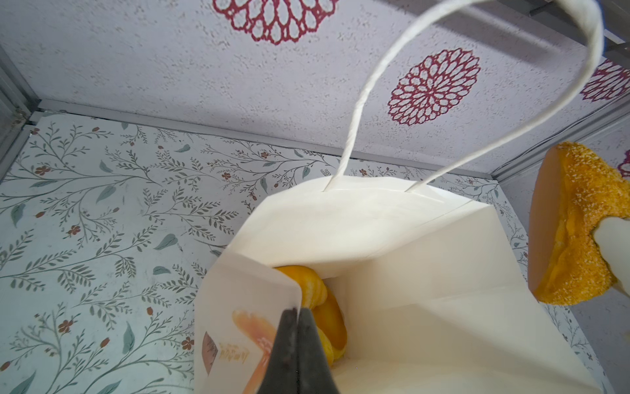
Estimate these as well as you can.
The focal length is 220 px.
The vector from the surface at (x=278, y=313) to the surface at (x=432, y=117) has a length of 58.2 cm.
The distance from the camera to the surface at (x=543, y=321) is 12.9 cm.
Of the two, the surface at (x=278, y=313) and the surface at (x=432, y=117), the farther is the surface at (x=432, y=117).
